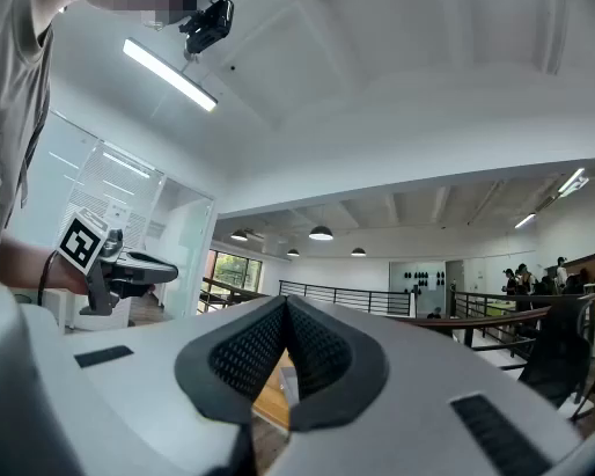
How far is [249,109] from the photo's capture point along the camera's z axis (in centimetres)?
229.5

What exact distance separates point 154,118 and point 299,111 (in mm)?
2463

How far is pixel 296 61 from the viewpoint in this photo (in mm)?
1632

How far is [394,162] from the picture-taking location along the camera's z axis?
1.439 m

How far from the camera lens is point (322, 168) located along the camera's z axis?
6.253 feet

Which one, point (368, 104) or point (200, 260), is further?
point (200, 260)

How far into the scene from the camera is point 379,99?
168.3cm

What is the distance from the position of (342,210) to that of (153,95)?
5368mm

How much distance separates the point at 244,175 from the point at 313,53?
7.022ft

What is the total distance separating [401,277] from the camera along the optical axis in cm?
676.2

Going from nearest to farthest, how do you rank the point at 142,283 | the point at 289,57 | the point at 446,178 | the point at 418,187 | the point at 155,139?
the point at 142,283, the point at 446,178, the point at 418,187, the point at 289,57, the point at 155,139

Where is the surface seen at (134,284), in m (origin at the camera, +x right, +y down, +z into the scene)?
(-0.244, 0.079, 0.206)

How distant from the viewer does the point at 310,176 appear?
1.970 meters

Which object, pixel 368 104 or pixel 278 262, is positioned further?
pixel 278 262

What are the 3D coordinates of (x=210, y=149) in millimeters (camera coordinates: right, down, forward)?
(-1639, -1617, 2789)

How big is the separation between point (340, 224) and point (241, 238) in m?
3.613

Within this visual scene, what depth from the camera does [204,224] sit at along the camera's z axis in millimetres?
2692

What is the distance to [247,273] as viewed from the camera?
708.3cm

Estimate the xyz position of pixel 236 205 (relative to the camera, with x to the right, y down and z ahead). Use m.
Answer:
(-0.971, -0.506, 2.661)

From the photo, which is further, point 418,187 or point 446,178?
point 418,187

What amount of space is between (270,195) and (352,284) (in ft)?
18.909

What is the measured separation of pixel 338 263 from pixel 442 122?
6387 millimetres

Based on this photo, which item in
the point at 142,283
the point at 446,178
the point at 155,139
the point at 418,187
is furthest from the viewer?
the point at 155,139
